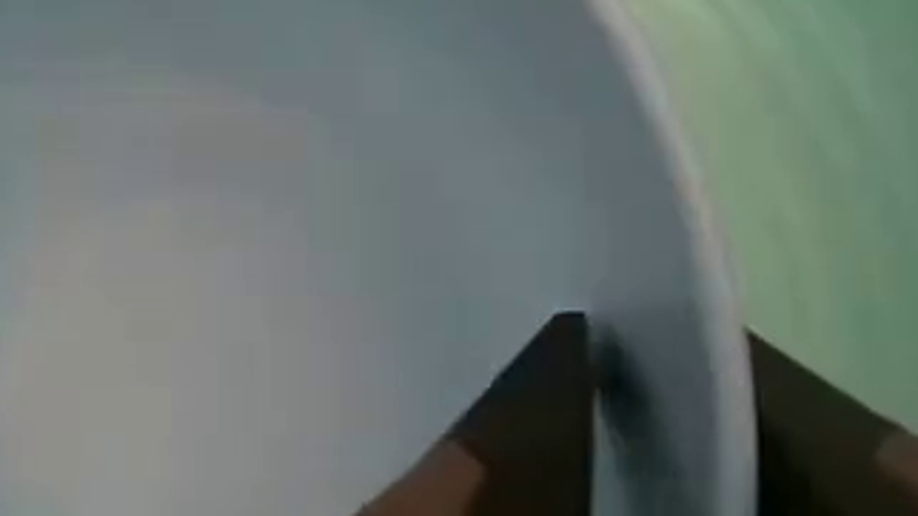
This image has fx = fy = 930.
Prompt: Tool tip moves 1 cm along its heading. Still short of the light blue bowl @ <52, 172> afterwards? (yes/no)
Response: yes

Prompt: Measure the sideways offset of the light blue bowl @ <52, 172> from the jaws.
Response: left by 3.1 in

